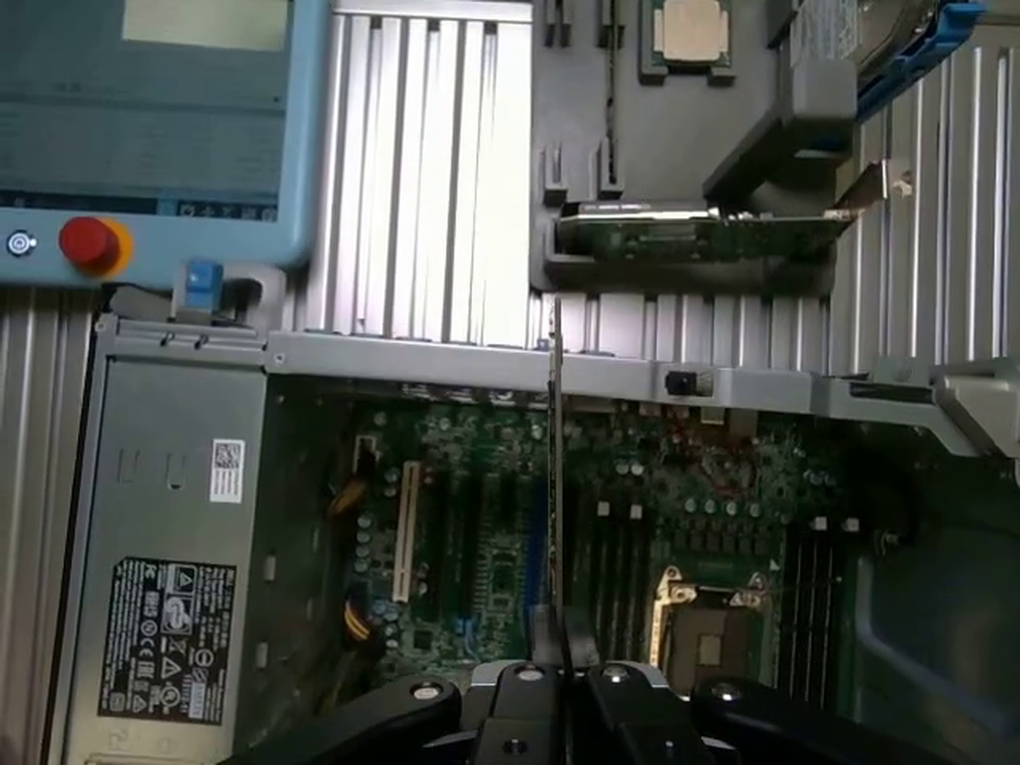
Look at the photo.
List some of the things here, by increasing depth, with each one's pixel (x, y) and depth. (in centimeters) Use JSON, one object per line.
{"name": "green computer motherboard", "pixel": [700, 544], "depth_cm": 39.7}
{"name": "blue control panel", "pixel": [141, 139], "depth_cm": 39.8}

